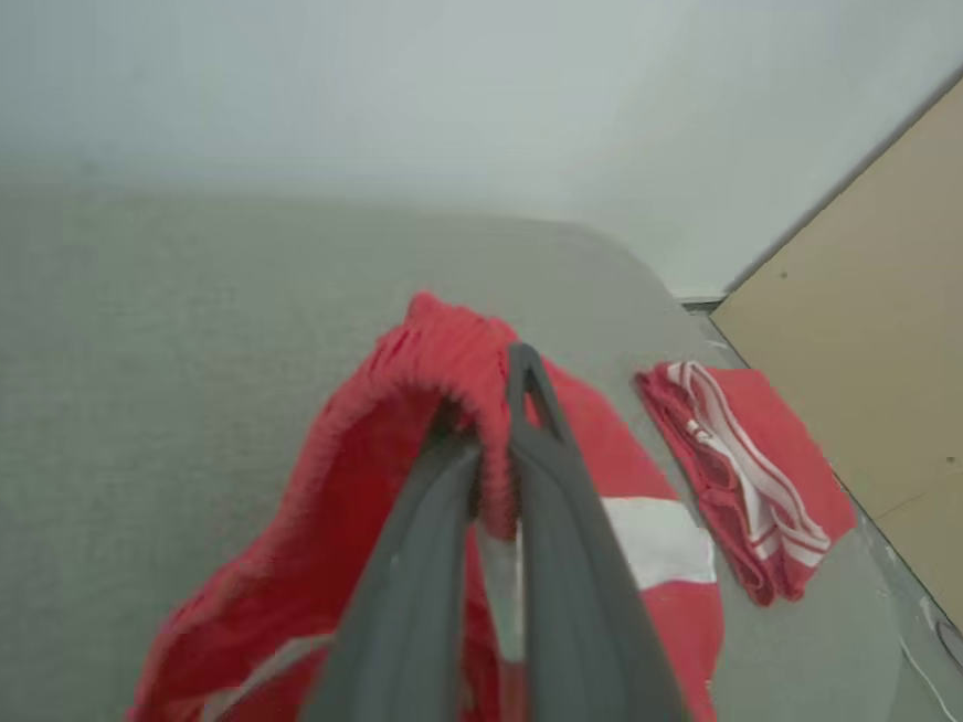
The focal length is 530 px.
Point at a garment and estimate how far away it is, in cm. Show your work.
Pixel: (774, 502)
Edges: (692, 362), (813, 572)
Size in the image = √((813 − 692)² + (572 − 362)²) = 242 px
Actual size ≈ 15.6 cm
Distance = focal length × actual size / size in the image = 530 × 15.6 / 242 = 34.2 cm
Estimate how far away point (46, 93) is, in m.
0.368
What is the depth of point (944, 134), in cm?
98.8
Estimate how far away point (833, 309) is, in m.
1.160
